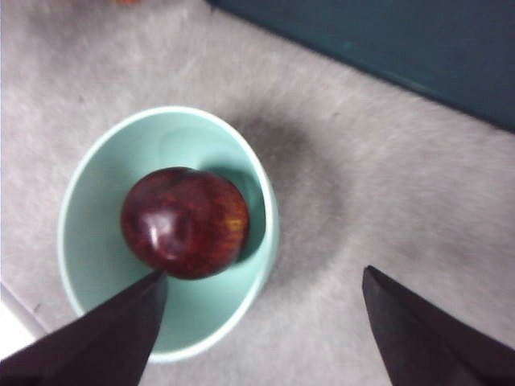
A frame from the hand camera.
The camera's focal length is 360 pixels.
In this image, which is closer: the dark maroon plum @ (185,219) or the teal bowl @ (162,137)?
The dark maroon plum

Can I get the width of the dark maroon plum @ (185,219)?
6.3 cm

